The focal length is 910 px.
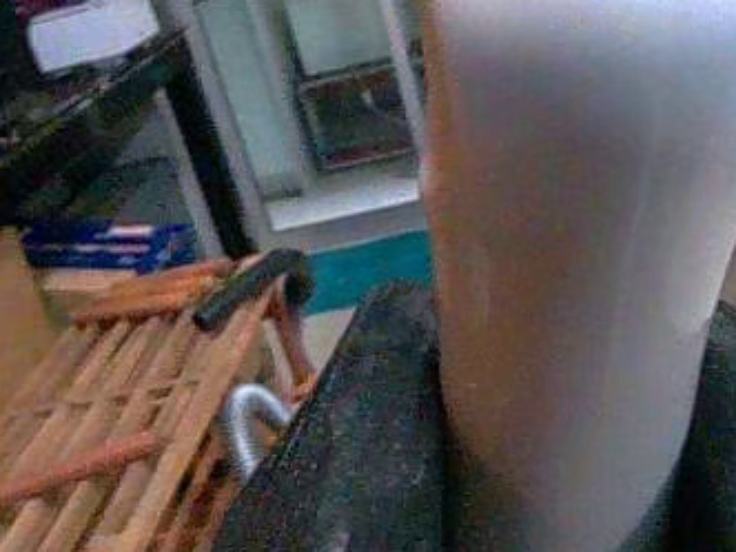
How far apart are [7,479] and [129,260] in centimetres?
48.6

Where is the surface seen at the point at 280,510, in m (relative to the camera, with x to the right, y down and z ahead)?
(-0.006, 0.016, 0.063)

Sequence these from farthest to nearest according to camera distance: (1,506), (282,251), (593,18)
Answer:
(282,251) → (1,506) → (593,18)

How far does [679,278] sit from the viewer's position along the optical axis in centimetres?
5.7

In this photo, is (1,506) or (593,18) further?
(1,506)

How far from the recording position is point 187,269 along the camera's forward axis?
1161mm

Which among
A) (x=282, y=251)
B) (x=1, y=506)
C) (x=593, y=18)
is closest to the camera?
(x=593, y=18)

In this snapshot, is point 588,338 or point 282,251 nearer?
point 588,338

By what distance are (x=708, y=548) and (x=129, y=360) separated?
1.021 m

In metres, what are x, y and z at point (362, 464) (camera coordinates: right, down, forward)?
(0.000, 0.013, 0.063)

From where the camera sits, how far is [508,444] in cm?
6.4

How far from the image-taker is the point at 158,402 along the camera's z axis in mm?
957

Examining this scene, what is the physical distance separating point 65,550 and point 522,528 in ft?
2.584

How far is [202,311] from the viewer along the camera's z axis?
103.6cm

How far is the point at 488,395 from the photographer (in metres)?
0.063

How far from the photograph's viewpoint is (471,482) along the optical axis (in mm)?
69

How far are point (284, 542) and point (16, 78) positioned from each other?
4.152 ft

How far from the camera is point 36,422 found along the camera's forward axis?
993mm

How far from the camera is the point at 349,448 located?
2.54 inches

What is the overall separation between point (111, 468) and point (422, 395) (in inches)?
32.38

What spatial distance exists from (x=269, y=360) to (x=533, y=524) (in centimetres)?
109.2

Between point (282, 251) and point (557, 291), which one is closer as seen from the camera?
point (557, 291)

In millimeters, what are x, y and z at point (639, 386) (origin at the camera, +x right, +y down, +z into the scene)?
(18, 7, 60)
